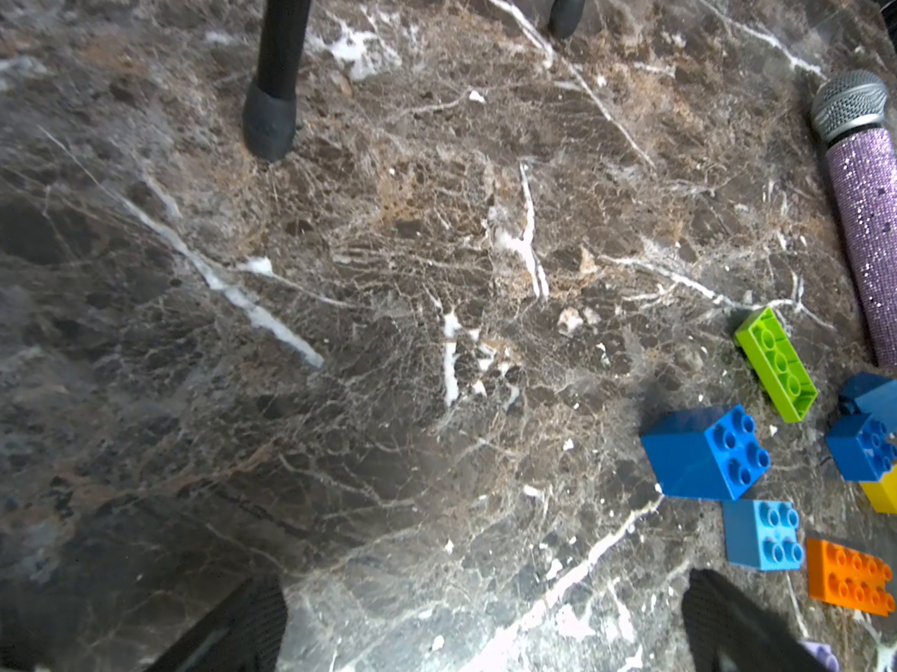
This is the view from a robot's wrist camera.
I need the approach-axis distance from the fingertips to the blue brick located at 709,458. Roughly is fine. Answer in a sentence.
The forward offset of the blue brick located at 709,458 from the gripper's fingertips along the gripper's pointing direction is 3in.

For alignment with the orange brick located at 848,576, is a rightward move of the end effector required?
yes

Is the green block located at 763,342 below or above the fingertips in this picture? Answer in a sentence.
The green block located at 763,342 appears above the fingertips in the picture.

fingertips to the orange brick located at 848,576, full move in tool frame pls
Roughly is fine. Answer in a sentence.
In the end effector's own frame, reaching the orange brick located at 848,576 takes a move of 9in to the right, 6in down and 4in forward.

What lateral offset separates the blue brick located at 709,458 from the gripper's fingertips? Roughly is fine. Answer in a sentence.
In the left-right direction, the blue brick located at 709,458 is displaced from the claw by 4in to the right.

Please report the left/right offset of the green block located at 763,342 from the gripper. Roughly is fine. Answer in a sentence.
To line the gripper up with the green block located at 763,342, it needs to move 7in to the right.

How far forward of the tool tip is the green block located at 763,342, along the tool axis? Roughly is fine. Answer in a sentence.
For the fingertips to be even with the green block located at 763,342, the arm must advance 7in.

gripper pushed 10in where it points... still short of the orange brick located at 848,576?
no

